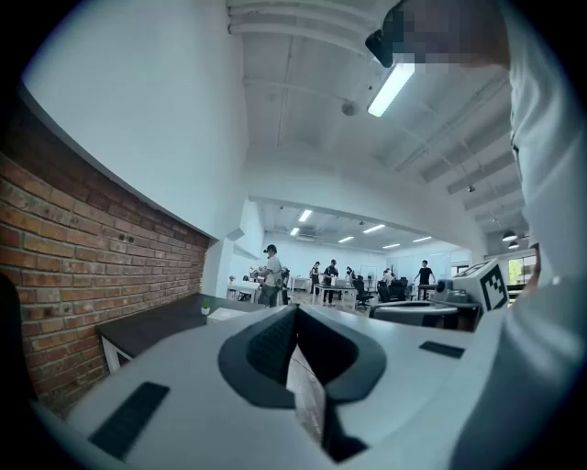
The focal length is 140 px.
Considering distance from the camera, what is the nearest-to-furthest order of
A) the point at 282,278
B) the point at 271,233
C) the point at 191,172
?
the point at 191,172
the point at 282,278
the point at 271,233

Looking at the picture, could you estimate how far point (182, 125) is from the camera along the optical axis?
557mm

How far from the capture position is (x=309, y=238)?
5139mm

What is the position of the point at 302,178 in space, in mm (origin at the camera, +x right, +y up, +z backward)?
(144, 898, -2043)

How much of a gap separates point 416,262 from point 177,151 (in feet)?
22.23

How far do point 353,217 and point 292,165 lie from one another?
4.301ft

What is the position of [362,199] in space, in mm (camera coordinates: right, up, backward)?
(1178, 623, -2151)

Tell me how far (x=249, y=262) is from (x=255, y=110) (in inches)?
159.68

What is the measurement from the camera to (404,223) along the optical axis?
87.31 inches

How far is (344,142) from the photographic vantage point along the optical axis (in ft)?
6.74

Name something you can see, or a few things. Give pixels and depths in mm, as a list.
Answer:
- folder (227, 313): 850 mm

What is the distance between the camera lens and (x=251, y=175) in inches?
76.03

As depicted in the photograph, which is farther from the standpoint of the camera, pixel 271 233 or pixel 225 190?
pixel 271 233

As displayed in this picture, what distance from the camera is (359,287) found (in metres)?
4.14

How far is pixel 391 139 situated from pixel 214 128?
2577mm

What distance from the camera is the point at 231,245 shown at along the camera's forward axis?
6.189 feet

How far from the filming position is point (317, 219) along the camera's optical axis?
188.28 inches

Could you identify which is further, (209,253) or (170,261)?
(209,253)
